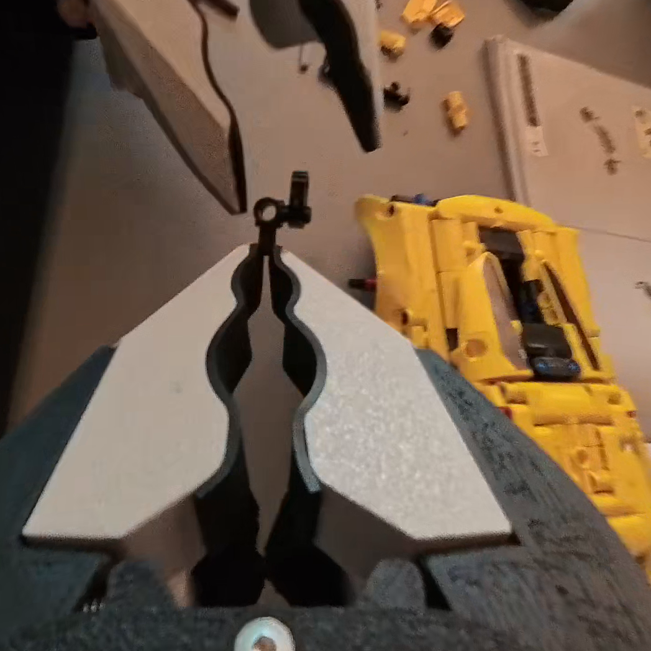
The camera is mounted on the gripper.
Query: Which one is closer up, the spot at pixel column 174, row 281 or the spot at pixel column 7, row 376? Tell me briefly.
Result: The spot at pixel column 7, row 376, by the look of it.
Query: Estimate the camera's range to the spot at pixel column 109, row 479. Report lengths in meters. Tell me briefly.
Result: Depth: 0.069m.
Query: Looking at this photo, what's the depth of the spot at pixel column 512, row 648 in meters? Tell me briefly.
Result: It's about 0.054m away.
Query: Now determine: the spot at pixel column 223, row 78 or the spot at pixel column 114, row 261, which is farther from the camera? Tell me briefly.
Result: Looks like the spot at pixel column 223, row 78.
Query: Estimate, in the real 3D scene, the distance from the spot at pixel column 114, row 261 to the spot at pixel column 223, row 78. Report lengths in meters. Tell me briefly.
Result: Around 0.117m.
Query: How far is the spot at pixel column 7, row 376 away from the spot at pixel column 109, row 479 in meters? Tell me briefly.
Result: Roughly 0.128m.
Query: Find the depth of the spot at pixel column 532, row 322. Report lengths in meters. Tell me briefly.
Result: About 0.233m from the camera.
Query: What's the spatial distance between the spot at pixel column 532, row 322 and the spot at pixel column 174, row 281 in meters? Tell me briefly.
Result: Looks like 0.158m.
